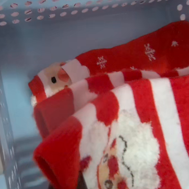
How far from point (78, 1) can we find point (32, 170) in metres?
0.189

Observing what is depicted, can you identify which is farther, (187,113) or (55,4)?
(55,4)

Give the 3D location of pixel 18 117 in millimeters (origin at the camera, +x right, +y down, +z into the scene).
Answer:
(-91, 25, 211)

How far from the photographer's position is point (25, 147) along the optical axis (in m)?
0.212

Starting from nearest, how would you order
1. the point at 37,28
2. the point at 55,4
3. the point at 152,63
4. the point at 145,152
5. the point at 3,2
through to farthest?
1. the point at 145,152
2. the point at 3,2
3. the point at 55,4
4. the point at 37,28
5. the point at 152,63

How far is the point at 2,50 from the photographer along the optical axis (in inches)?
8.21

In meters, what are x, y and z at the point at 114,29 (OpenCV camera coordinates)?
(0.027, -0.089, 0.264)

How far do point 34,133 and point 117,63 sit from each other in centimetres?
13.1

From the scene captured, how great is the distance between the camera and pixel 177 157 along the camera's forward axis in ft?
0.457

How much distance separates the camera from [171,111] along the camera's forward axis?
0.138 meters

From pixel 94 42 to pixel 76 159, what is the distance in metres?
0.192

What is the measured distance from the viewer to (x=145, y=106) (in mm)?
128

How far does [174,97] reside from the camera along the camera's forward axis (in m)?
0.139

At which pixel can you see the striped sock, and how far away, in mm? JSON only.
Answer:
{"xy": [185, 119], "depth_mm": 143}

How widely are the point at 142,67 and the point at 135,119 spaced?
0.478 ft

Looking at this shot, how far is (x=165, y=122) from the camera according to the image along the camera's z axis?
13.6cm

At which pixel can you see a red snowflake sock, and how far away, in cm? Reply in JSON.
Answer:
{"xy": [142, 51], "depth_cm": 26.2}

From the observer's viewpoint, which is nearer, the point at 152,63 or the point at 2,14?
the point at 2,14

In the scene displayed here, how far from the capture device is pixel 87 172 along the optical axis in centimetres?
9.4
